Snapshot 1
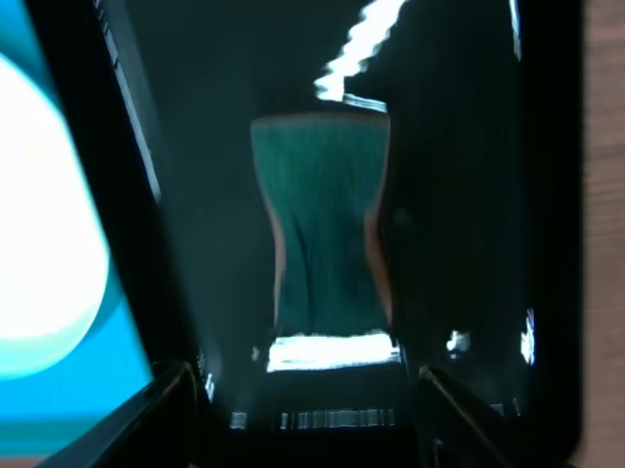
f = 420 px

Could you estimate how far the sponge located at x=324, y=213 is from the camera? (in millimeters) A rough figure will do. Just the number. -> 177
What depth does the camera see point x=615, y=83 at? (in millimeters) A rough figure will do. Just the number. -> 171
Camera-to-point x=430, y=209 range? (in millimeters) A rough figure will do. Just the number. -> 193
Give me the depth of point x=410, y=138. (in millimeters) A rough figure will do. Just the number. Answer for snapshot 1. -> 185
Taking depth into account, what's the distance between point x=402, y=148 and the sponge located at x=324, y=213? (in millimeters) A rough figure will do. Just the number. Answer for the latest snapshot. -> 46
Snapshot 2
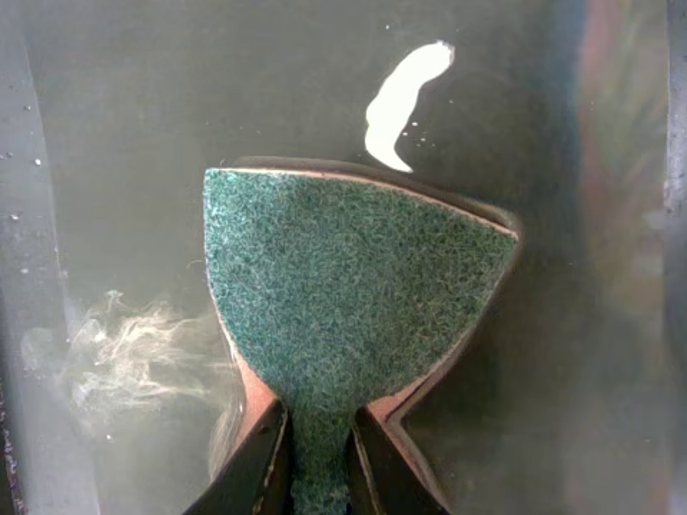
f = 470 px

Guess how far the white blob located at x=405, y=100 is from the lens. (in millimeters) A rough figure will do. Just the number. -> 98
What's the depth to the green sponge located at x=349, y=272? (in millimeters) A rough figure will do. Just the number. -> 83
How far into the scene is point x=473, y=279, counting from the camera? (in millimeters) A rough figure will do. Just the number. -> 86
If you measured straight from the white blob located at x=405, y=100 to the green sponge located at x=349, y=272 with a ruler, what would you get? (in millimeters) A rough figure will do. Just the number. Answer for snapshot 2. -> 41
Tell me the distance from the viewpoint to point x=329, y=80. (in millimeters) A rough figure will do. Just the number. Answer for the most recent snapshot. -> 99
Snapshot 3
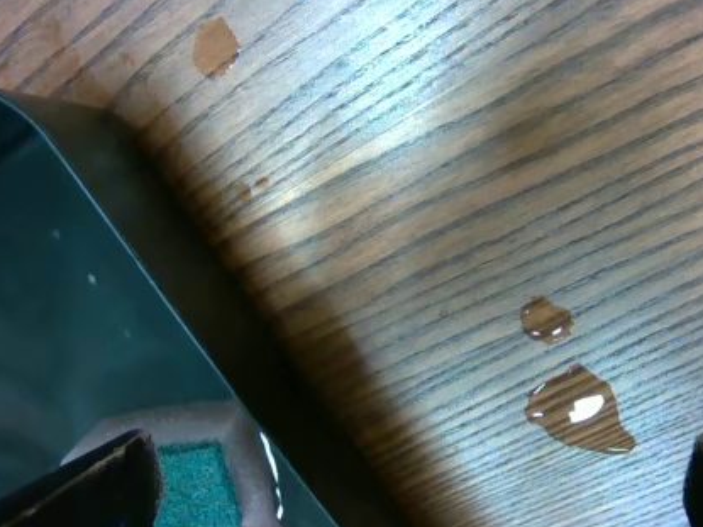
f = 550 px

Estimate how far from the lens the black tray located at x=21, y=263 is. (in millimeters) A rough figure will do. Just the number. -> 187
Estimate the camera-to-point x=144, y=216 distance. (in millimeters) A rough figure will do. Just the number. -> 150
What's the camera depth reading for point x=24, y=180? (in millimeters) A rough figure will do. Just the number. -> 176
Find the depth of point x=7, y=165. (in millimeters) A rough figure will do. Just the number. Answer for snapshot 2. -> 106
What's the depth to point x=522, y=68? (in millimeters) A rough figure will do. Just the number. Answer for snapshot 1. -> 169
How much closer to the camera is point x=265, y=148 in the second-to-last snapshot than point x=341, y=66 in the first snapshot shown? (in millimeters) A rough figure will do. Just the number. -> 78
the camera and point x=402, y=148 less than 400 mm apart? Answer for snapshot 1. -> Yes
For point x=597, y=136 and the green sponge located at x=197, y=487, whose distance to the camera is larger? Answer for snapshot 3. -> green sponge located at x=197, y=487
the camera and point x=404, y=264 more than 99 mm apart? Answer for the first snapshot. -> Yes
